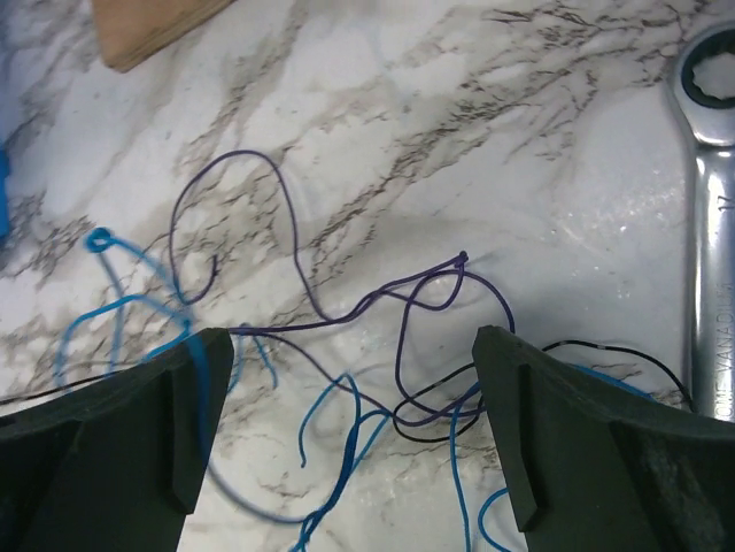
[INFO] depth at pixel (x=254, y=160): 23.5 centimeters.
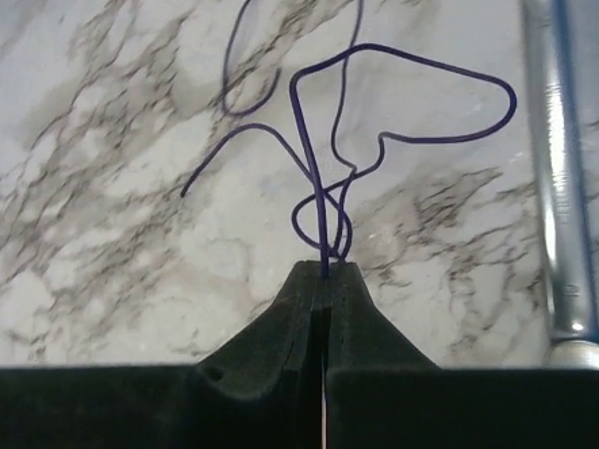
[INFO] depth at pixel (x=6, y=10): 33.6 centimeters.
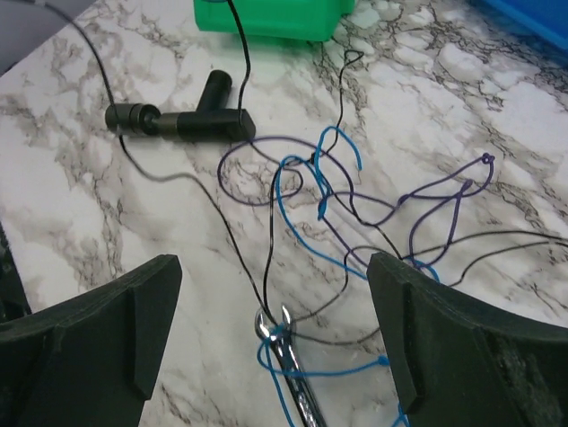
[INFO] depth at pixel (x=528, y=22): 22.1 centimeters.
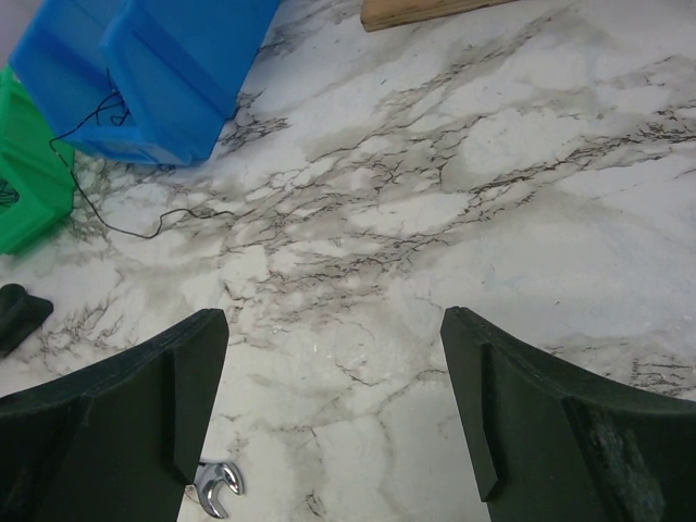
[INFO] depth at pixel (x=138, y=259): 36.4 centimeters.
